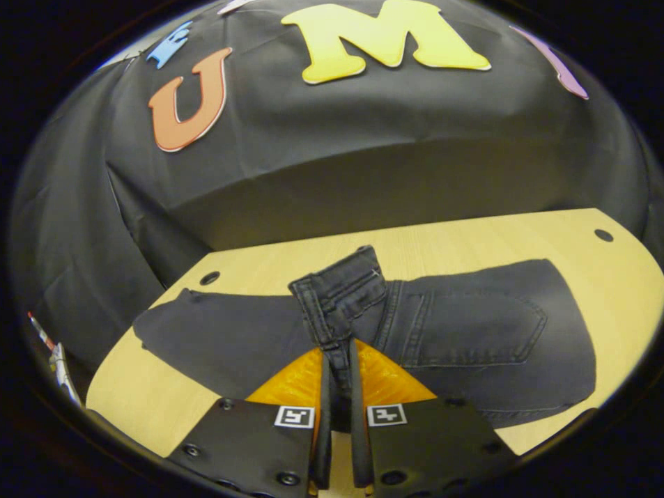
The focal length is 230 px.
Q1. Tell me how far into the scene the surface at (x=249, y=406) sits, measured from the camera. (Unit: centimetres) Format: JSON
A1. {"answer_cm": 6.0}

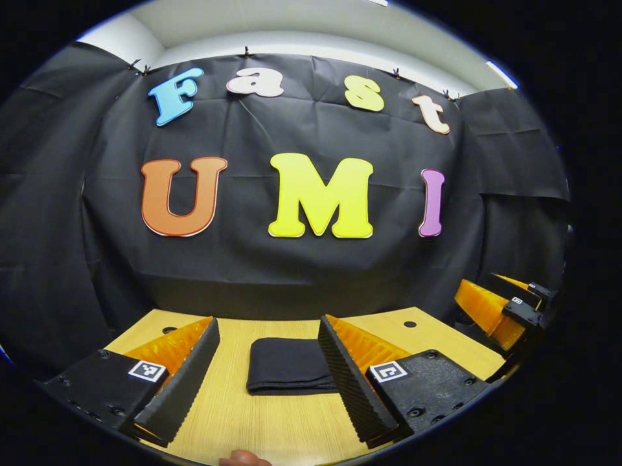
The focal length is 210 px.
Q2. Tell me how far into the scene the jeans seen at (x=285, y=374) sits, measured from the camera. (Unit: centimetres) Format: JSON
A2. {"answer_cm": 36.6}

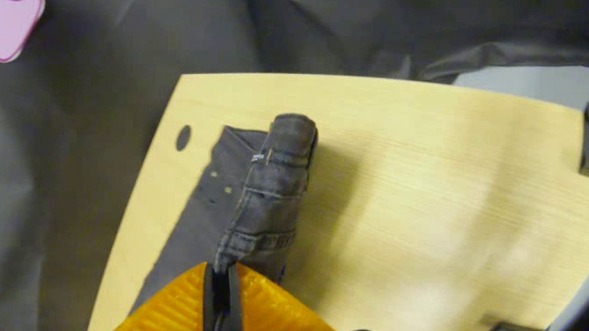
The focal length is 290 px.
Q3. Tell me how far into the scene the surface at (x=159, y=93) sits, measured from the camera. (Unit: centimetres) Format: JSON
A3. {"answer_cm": 62.5}

